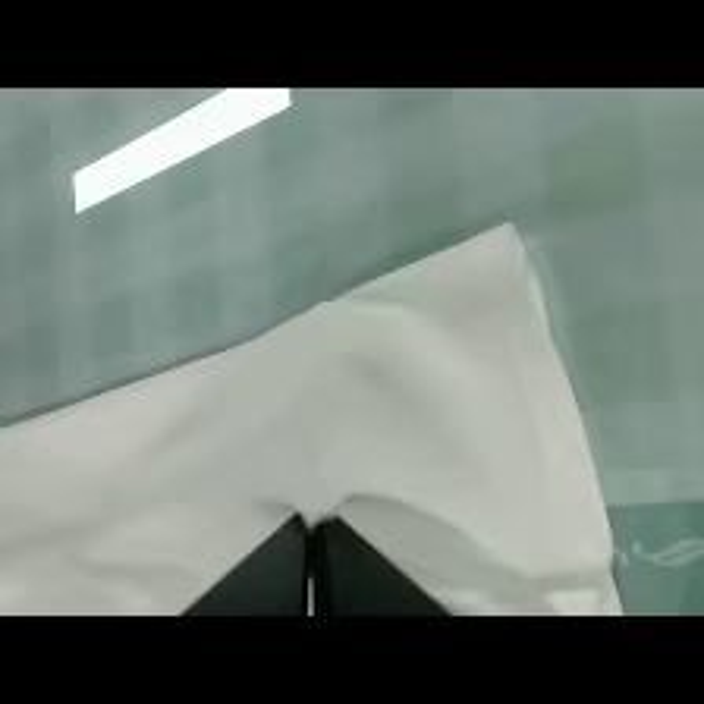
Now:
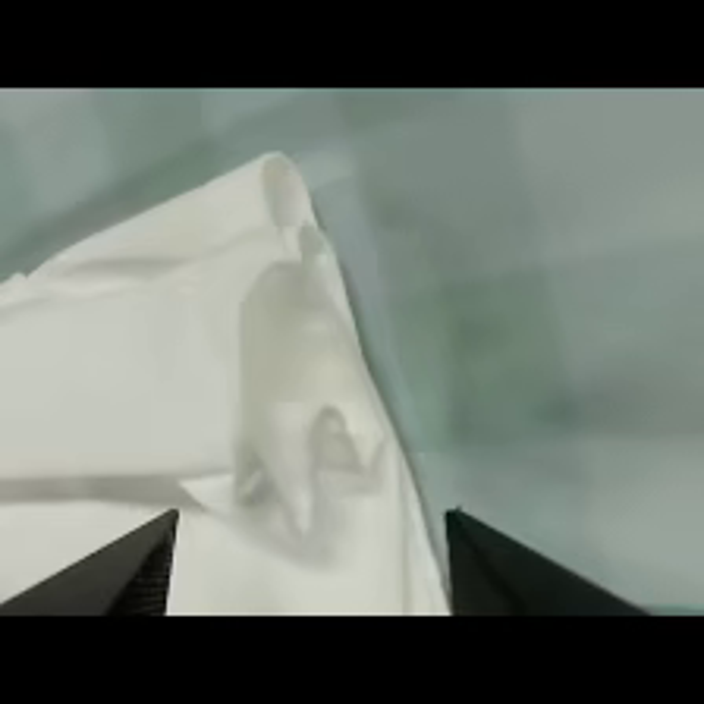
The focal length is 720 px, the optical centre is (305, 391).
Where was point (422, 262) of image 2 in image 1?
[591, 278]
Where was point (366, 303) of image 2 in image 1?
[550, 303]
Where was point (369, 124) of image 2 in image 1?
[566, 203]
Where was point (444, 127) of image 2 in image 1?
[612, 204]
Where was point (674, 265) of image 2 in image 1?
out of view
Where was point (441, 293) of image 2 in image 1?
[601, 295]
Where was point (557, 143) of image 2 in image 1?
[679, 212]
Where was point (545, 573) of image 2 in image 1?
on the gripper
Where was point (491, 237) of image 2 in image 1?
[636, 262]
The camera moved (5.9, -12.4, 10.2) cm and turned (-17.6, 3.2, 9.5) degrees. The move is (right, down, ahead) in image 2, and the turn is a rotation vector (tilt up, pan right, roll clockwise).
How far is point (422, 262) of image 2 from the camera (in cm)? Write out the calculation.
Same point in image 1: (591, 278)
Lens distortion: small
Corrected for the turn = (591, 278) rotated by (17.6, -3.2, -9.5) degrees = (531, -11)
Shift in y = -11 - 262 = -273 px
Pixels from centre = -11 - 391 = -402 px
Depth = (focal length * move down - pixels from centre * move ahead) / shift = (720 * (-12.4) - (-402) * 10.2) / (-273) = (-8928 - (-4100.4)) / (-273) = -4827.6 / (-273) = 17.7 cm
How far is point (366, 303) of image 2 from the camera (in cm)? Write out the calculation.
Same point in image 1: (550, 303)
Lens distortion: small
Corrected for the turn = (550, 303) rotated by (17.6, -3.2, -9.5) degrees = (489, 26)
Shift in y = 26 - 303 = -277 px
Pixels from centre = 26 - 391 = -365 px
Depth = (focal length * move down - pixels from centre * move ahead) / shift = (720 * (-12.4) - (-365) * 10.2) / (-277) = (-8928 - (-3723)) / (-277) = -5205 / (-277) = 18.8 cm
